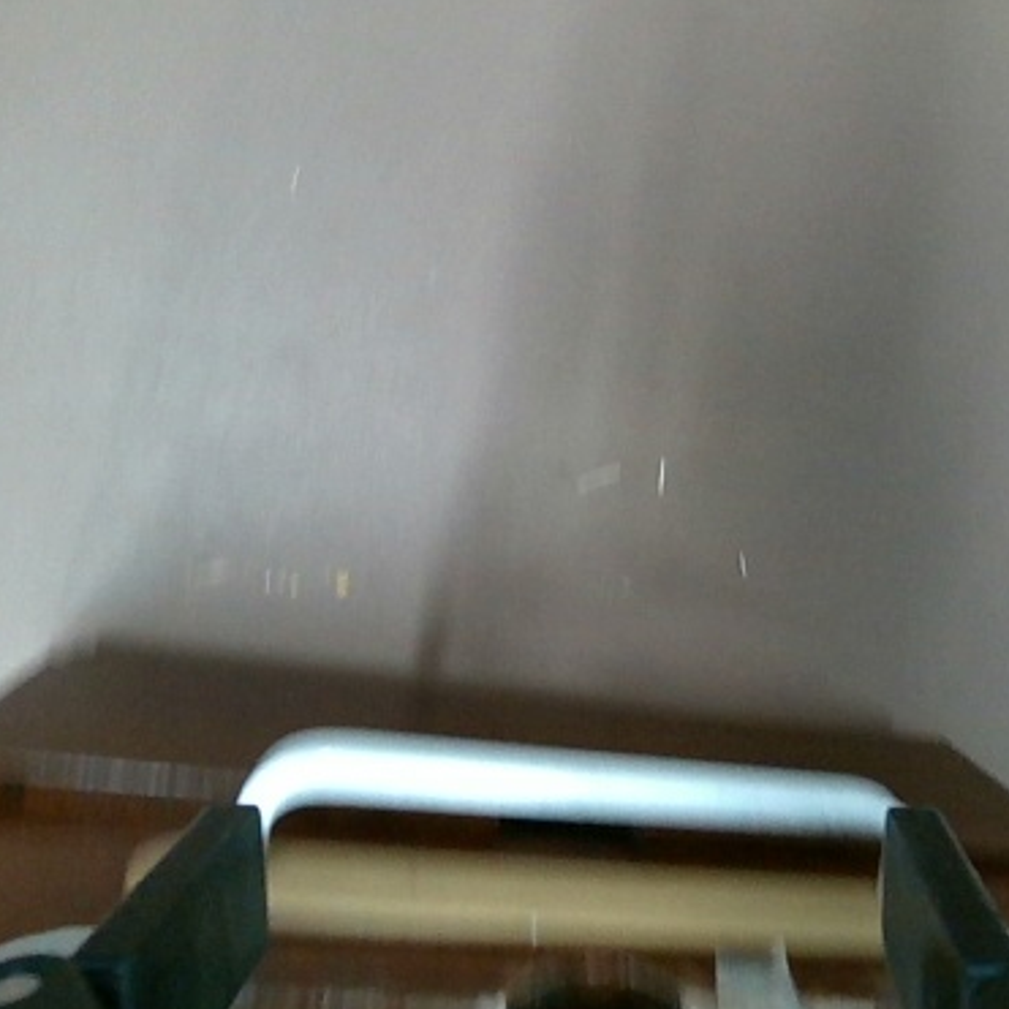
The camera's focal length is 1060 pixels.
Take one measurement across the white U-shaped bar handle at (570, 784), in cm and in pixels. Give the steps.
Physical size ≈ 15.7 cm
Opposite edges: (246, 784), (879, 784)
Apparent size = 879 − 246 = 633 px
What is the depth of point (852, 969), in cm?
23.2
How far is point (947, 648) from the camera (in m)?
0.423
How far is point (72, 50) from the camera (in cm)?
35.1
